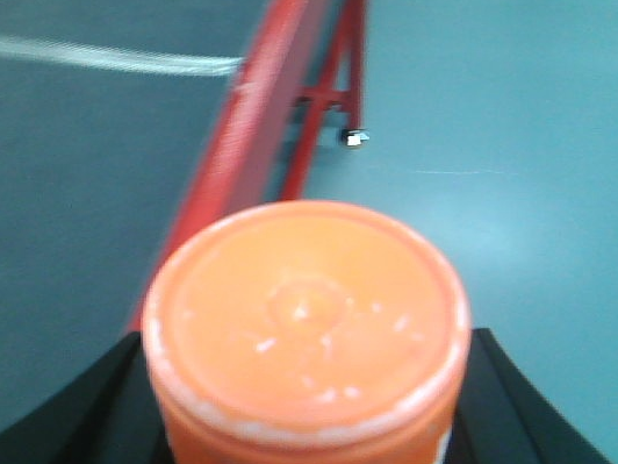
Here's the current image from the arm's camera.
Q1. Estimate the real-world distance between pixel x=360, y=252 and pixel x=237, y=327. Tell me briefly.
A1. That's roughly 2.5 centimetres.

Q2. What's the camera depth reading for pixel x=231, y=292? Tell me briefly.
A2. 9.6 centimetres.

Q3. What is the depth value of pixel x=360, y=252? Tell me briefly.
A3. 10.1 centimetres or so.

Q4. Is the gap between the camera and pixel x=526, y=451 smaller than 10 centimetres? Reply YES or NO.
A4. YES

